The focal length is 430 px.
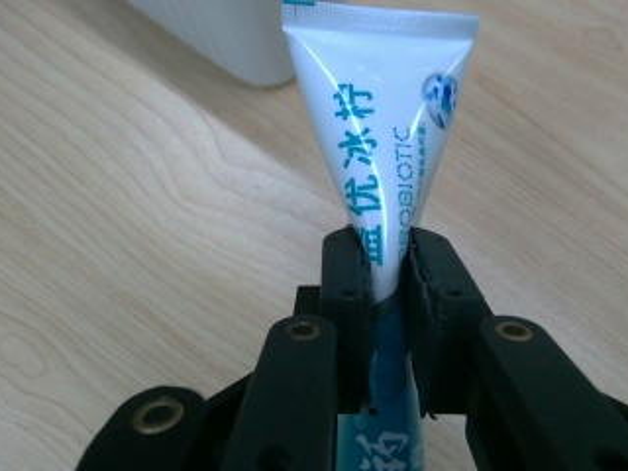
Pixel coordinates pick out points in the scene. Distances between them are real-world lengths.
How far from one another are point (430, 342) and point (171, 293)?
13.8 cm

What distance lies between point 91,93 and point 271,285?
13.2 cm

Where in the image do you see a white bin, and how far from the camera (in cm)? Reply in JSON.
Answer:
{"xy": [222, 34], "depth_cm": 17.2}

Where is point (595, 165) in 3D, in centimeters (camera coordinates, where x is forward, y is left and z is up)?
(18.7, -13.0, 3.2)

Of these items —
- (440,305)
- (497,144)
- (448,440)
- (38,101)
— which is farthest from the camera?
(38,101)

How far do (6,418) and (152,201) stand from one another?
10.5 centimetres

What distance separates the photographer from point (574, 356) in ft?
0.556

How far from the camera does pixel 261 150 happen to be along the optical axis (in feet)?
0.659

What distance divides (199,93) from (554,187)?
173 millimetres

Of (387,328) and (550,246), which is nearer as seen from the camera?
(387,328)

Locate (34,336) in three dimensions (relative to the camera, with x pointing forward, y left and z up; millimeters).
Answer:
(188, 118, -43)

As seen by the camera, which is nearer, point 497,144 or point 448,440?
point 448,440

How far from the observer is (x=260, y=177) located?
0.198 metres

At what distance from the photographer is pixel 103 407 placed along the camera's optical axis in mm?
179

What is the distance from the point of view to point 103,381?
18.1 centimetres

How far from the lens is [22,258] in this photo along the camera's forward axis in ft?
0.645

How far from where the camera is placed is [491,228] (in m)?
0.184

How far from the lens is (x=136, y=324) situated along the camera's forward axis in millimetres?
186
